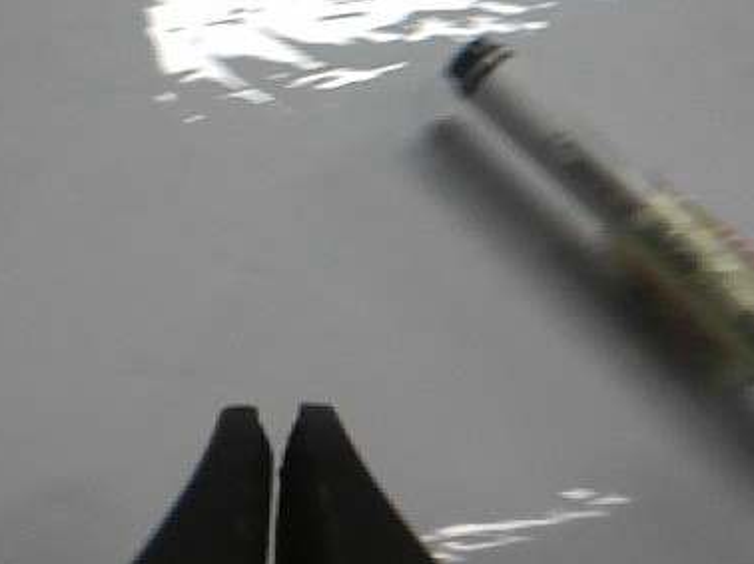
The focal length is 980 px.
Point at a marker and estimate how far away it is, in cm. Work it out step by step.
Pixel: (707, 278)
Edge pixels: (656, 306), (723, 222)
Span in the image = sqrt((723 - 656)^2 + (306 - 222)^2) = 107 px
Actual span ≈ 2.5 cm
Depth = focal length * actual span / span in the image = 980 * 2.5 / 107 = 22.9 cm
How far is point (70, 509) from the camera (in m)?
0.211
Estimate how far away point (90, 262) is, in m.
0.228
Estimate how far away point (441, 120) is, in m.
0.245
